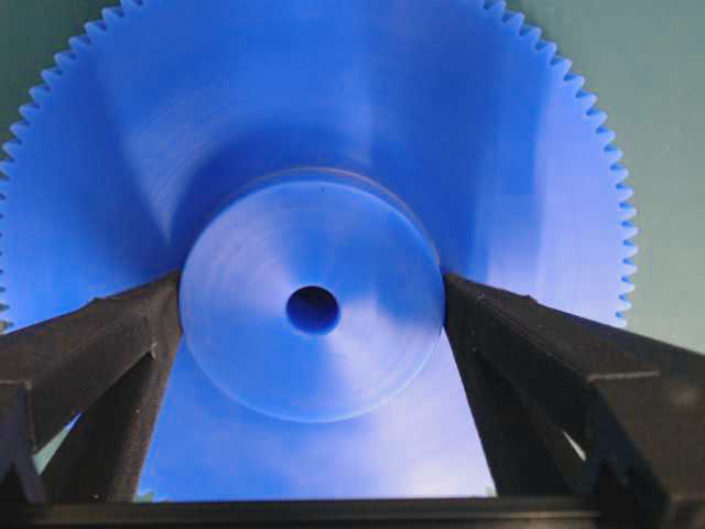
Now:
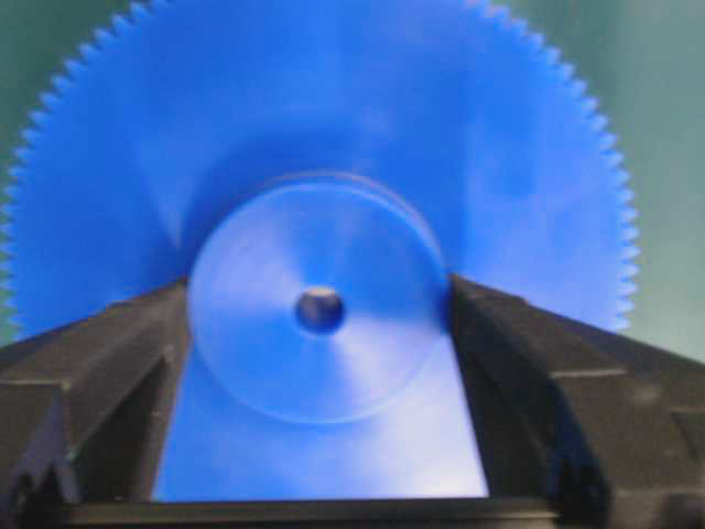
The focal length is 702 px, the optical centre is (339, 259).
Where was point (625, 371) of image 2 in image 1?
on the gripper
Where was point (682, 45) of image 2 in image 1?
out of view
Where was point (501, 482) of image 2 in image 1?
on the gripper
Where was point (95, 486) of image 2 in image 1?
on the gripper
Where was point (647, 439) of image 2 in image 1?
on the gripper
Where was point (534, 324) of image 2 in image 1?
on the gripper
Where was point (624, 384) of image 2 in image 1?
on the gripper
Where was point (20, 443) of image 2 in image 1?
on the gripper
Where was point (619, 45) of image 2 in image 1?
out of view
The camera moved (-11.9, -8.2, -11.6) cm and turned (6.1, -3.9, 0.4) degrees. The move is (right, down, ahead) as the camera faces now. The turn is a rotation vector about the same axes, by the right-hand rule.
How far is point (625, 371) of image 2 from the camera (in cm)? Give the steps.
Same point in image 1: it moves with the camera, so can't triangulate
Estimated depth ≈ 9.9 cm
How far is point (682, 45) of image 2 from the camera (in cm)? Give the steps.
Same point in image 1: out of view, so can't triangulate
Estimated depth ≈ 23.7 cm
